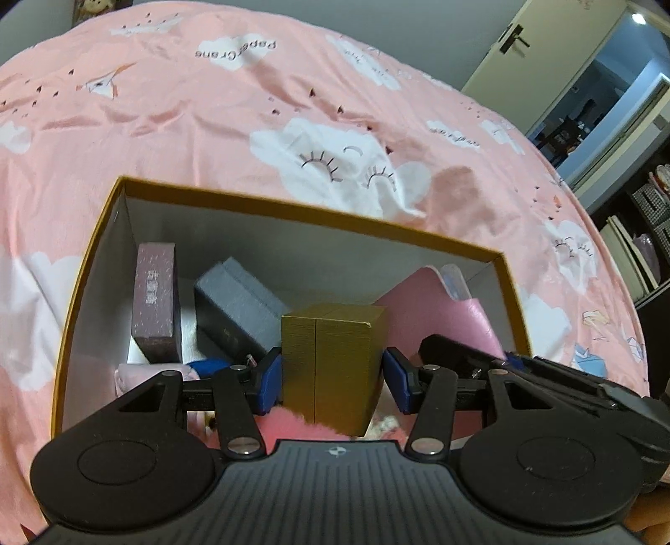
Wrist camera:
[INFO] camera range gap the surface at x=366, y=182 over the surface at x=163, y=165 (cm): 12
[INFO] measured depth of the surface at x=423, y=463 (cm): 5
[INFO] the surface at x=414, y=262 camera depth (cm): 24
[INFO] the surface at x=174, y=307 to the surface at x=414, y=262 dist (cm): 18
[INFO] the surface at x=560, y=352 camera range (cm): 30
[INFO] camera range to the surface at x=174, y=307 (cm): 15
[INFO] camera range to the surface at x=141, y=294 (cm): 14
